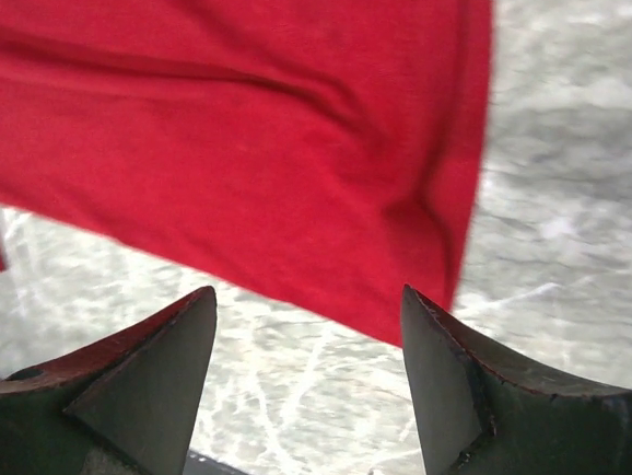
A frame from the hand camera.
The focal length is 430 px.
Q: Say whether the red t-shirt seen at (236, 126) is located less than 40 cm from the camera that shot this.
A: Yes
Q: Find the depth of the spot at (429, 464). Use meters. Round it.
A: That's 0.11 m.
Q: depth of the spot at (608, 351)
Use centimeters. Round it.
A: Roughly 20 cm.
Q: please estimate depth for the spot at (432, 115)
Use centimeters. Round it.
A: About 18 cm from the camera.
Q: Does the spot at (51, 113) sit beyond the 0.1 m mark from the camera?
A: Yes
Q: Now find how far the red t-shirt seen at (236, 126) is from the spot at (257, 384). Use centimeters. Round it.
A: About 20 cm.
